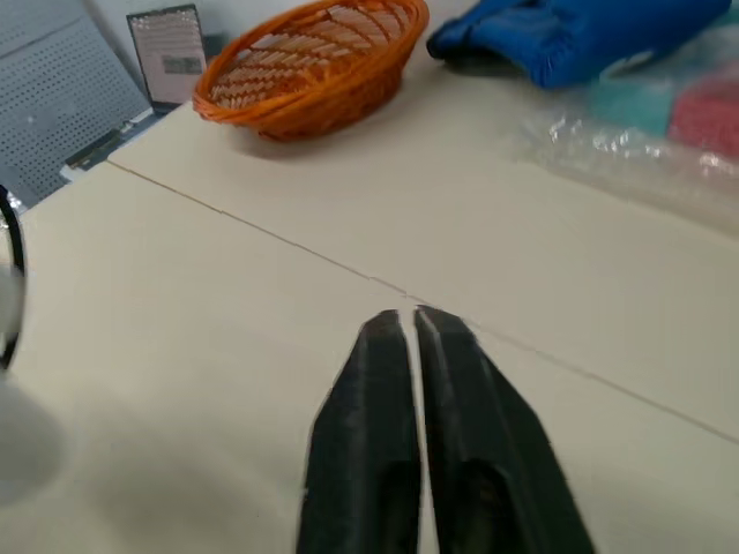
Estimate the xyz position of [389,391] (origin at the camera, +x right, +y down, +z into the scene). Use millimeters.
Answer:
(3, 17, 67)

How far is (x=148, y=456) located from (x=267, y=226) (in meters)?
0.216

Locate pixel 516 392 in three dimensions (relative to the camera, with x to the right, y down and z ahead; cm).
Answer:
(2.3, 1.8, 7.0)

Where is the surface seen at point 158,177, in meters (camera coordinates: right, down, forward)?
(-0.263, -0.122, 0.550)

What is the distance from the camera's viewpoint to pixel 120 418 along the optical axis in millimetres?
299

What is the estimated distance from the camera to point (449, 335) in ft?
0.263

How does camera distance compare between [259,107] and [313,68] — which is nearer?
[259,107]

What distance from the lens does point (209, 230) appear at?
437 mm

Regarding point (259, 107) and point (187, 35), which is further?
point (187, 35)

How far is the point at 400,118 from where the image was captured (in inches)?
19.36

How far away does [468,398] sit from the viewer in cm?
6.6

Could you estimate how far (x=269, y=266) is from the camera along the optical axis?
375mm

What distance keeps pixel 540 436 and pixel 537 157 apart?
360 millimetres

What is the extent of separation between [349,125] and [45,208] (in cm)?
41.9

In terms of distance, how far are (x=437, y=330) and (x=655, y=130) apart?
0.354 m

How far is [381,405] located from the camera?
0.065 m

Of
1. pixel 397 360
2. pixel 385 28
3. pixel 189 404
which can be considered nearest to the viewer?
pixel 397 360

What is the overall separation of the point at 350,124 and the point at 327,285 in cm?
23.7

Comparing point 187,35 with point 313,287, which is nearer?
point 313,287

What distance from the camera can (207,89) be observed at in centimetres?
53.6

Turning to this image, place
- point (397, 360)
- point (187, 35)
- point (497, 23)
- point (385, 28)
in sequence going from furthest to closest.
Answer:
1. point (187, 35)
2. point (385, 28)
3. point (497, 23)
4. point (397, 360)

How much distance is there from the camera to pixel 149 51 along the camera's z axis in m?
1.023

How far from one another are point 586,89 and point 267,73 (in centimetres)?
41.1
